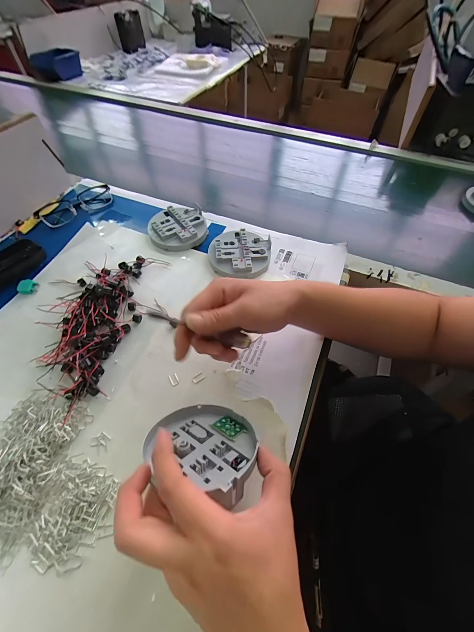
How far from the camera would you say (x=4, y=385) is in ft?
1.084

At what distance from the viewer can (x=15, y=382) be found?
13.08 inches

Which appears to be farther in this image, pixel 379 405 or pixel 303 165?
pixel 303 165

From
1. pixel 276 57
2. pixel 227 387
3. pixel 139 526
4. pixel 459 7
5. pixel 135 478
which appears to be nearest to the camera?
pixel 139 526

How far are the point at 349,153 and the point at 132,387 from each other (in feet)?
2.472

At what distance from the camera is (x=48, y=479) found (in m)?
0.272

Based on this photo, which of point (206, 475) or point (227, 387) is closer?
point (206, 475)

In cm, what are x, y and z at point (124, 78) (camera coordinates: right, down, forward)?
(-39.8, -84.0, 95.4)

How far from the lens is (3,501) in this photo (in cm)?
26.1

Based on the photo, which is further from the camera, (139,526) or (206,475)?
(206,475)

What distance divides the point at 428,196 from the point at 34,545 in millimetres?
1036

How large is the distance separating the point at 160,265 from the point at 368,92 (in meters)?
2.445

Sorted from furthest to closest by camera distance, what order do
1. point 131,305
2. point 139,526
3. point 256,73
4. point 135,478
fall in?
1. point 256,73
2. point 131,305
3. point 135,478
4. point 139,526

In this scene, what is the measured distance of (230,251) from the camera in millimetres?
435

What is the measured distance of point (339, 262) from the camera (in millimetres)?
466

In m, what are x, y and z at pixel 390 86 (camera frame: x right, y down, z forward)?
(1.148, -1.724, 2.021)

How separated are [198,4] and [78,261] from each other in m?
1.310

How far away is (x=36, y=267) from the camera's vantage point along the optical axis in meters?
0.432

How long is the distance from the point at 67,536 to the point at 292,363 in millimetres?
288

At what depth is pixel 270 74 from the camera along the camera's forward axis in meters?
1.792

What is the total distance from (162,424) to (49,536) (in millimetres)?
135

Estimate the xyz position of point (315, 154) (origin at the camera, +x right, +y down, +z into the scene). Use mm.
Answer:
(200, -411, 685)

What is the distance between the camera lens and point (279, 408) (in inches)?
12.53
